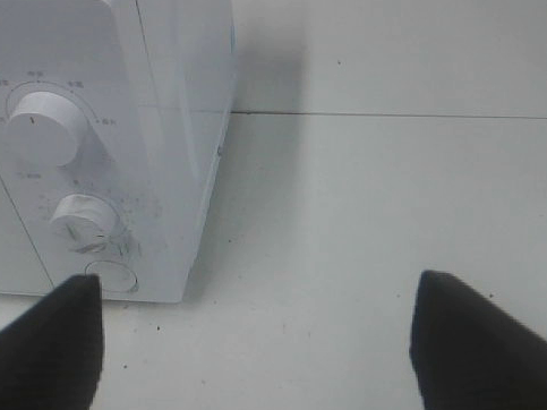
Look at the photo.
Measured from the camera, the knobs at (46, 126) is 11 inches away.
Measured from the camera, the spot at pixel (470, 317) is 4 inches away.
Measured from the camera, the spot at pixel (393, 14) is 29 inches away.
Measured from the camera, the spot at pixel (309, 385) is 15 inches away.
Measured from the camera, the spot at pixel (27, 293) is 17 inches away.
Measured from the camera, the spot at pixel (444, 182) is 20 inches away.
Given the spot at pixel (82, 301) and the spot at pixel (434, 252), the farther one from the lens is the spot at pixel (434, 252).
